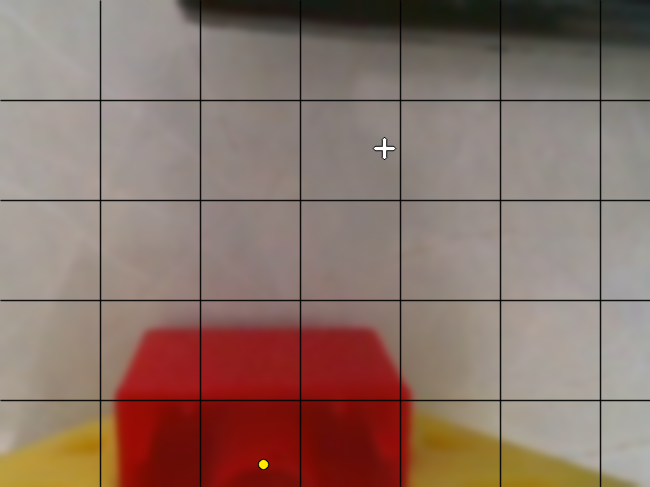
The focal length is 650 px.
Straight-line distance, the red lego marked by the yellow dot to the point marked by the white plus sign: 4.4cm.
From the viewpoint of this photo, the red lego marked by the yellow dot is 7.0cm away.
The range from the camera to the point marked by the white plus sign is 8.9cm.
